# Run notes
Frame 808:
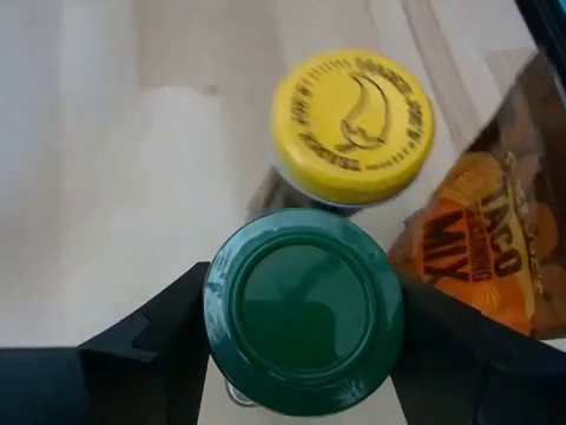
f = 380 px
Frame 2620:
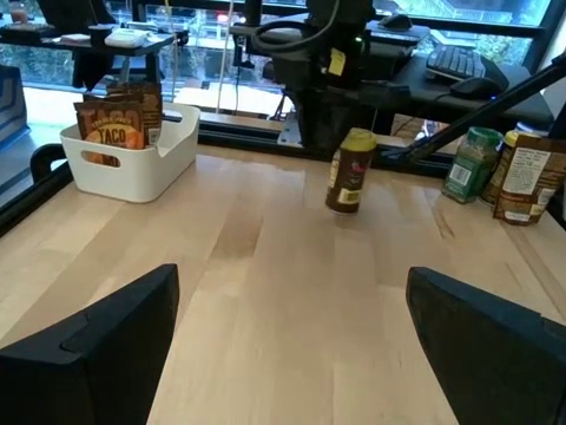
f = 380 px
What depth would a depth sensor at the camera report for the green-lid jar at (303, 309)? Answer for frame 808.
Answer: The camera's distance to the green-lid jar at (303, 309) comes out to 8.0 cm.
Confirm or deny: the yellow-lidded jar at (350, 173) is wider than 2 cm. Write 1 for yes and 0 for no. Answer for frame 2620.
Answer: 1
